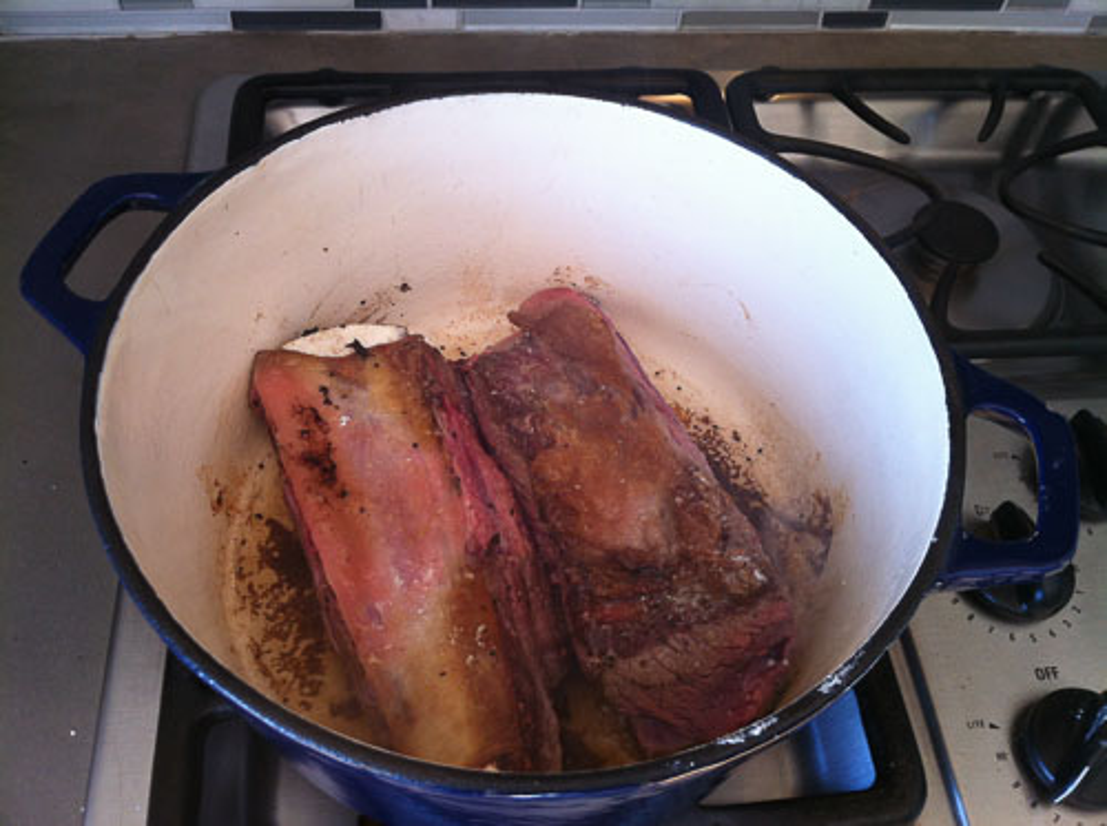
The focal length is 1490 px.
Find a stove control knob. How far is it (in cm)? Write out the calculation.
Position in the image: (1023, 592)
Endpoints: (1004, 503), (1035, 621)
Size in pixels = √((1035 - 1004)² + (621 - 503)²) = 122 px
Real size ≈ 4.3 cm
Depth = focal length × real size / size in pixels = 1490 × 4.3 / 122 = 52.5 cm
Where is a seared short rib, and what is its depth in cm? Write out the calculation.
Position in the image: (634, 528)
Endpoints: (523, 306), (736, 727)
Size in pixels = √((736 - 523)² + (727 - 306)²) = 472 px
Real size ≈ 17.3 cm
Depth = focal length × real size / size in pixels = 1490 × 17.3 / 472 = 54.6 cm
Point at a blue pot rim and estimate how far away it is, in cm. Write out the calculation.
Position in the image: (512, 780)
Endpoints: (94, 514), (937, 568)
Size in pixels = √((937 - 94)² + (568 - 514)²) = 845 px
Real size ≈ 23.4 cm
Depth = focal length × real size / size in pixels = 1490 × 23.4 / 845 = 41.3 cm
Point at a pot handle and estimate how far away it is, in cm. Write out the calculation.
Position in the image: (1050, 492)
Endpoints: (1017, 581), (1023, 390)
Size in pixels = √((1023 - 1017)² + (581 - 390)²) = 191 px
Real size ≈ 6.1 cm
Depth = focal length × real size / size in pixels = 1490 × 6.1 / 191 = 47.6 cm
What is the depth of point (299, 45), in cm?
70.4
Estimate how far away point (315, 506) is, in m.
0.529
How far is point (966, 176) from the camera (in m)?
0.692
